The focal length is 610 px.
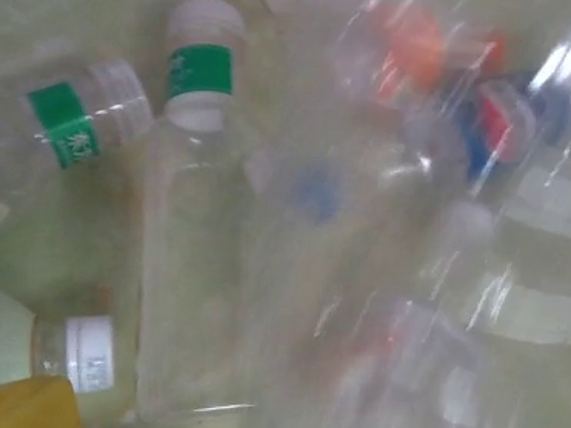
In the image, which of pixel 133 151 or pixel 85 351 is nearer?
pixel 85 351

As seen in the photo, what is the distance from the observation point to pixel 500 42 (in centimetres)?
39.6

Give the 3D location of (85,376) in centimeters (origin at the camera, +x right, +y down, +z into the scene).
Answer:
(-7.9, 6.4, 25.2)

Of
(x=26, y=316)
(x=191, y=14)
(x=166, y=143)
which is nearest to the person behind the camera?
(x=26, y=316)

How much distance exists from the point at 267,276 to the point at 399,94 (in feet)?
0.46

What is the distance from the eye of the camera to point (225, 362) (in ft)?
1.00

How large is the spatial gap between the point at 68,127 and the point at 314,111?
0.14 m

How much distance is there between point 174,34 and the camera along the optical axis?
309mm

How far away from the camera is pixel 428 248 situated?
0.34 metres

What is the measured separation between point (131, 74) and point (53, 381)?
21.7cm

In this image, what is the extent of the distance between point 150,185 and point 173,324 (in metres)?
0.07

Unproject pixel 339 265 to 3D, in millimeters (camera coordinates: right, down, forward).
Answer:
(30, 28, 329)

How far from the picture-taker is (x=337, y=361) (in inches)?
12.33

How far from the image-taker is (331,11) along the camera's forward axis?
0.38 meters

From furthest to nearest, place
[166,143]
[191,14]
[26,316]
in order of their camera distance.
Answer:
[166,143]
[191,14]
[26,316]

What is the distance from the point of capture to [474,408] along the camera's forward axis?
323mm

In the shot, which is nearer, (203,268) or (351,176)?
(203,268)

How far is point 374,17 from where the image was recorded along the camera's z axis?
1.254 ft

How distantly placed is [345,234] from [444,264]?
0.06 meters

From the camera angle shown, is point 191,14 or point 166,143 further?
point 166,143

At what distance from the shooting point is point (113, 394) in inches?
11.39

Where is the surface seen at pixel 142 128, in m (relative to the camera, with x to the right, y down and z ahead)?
(-0.068, -0.041, 0.296)

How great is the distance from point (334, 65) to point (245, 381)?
0.617 ft
